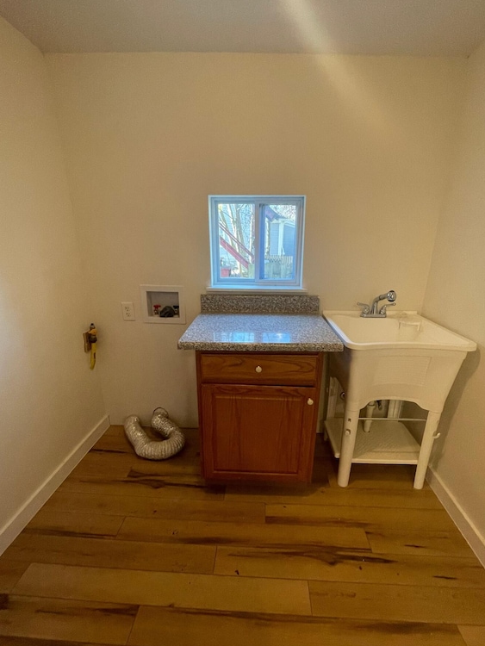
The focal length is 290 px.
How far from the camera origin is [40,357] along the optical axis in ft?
4.73

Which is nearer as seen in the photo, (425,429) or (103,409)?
(425,429)

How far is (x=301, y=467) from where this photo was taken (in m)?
1.37

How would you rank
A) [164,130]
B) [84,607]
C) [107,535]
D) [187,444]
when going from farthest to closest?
[187,444] → [164,130] → [107,535] → [84,607]

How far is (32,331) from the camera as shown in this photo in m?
1.39

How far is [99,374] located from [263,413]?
121 centimetres

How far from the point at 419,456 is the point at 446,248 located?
1100 mm

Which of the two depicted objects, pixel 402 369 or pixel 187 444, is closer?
pixel 402 369

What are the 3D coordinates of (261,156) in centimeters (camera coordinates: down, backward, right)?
(-87, -157, 10)

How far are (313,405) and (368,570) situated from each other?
682mm

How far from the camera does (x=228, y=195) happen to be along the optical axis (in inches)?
64.8

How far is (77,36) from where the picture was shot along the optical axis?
138 centimetres

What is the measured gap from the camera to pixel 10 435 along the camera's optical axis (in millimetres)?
1264

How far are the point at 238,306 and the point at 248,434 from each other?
74cm

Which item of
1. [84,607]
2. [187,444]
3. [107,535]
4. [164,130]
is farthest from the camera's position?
[187,444]

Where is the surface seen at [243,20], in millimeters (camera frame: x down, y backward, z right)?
(-1233, -1248, 6)

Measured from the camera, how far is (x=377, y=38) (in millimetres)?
1318

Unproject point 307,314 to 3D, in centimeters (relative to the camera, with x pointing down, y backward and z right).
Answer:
(-4, -172, 39)

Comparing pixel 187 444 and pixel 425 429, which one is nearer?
pixel 425 429

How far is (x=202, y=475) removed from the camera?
1.48 m

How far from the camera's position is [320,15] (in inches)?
47.7

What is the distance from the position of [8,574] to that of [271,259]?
1884mm

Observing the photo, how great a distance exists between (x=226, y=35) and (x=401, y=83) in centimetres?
85
